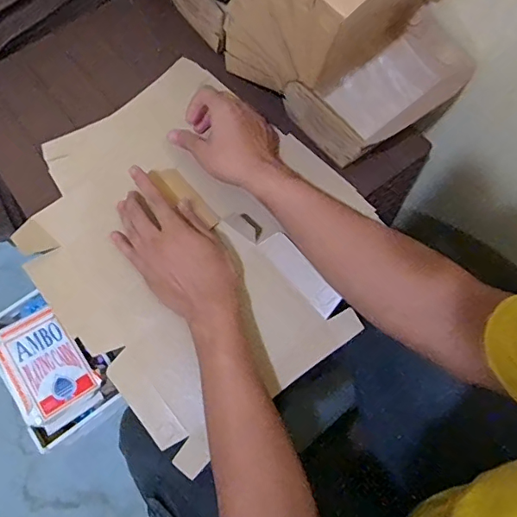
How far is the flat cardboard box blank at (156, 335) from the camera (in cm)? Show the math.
Edge pixels: (58, 138), (282, 391)
True size ≈ 38.4 cm
Size in pixels = sqrt((282 - 58)^2 + (391 - 138)^2) = 338 px
Focal length ≈ 490 px
Depth = focal length * true size / size in pixels = 490 * 38.4 / 338 = 55.7 cm
